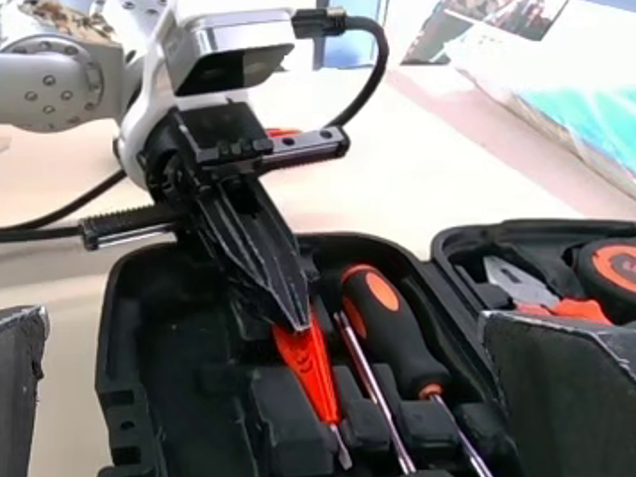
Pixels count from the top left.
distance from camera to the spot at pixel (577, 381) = 8.2 cm
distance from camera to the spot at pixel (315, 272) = 31.2 cm
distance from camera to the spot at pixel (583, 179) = 50.1 cm
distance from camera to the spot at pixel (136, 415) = 21.1 cm
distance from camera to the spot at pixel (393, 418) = 24.0 cm
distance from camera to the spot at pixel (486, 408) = 24.7 cm
